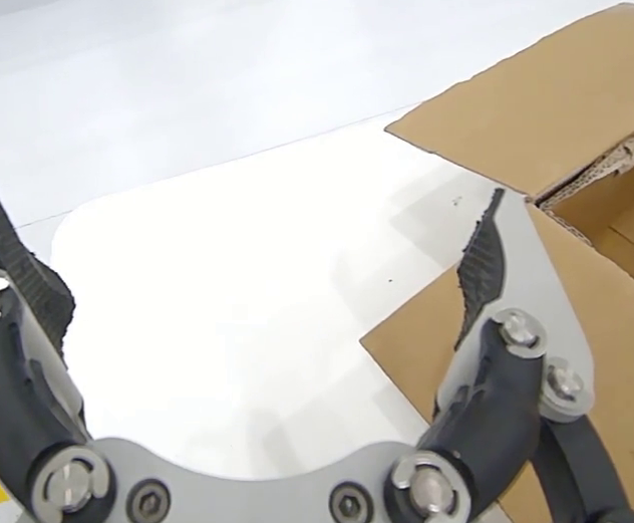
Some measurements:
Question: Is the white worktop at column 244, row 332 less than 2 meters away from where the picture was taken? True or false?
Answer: true

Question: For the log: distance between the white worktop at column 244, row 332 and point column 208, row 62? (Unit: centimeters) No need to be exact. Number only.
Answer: 111

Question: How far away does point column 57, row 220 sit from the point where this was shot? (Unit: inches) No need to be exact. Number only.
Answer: 49

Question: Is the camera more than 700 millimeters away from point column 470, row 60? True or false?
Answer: true

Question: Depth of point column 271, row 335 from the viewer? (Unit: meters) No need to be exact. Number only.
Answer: 1.04

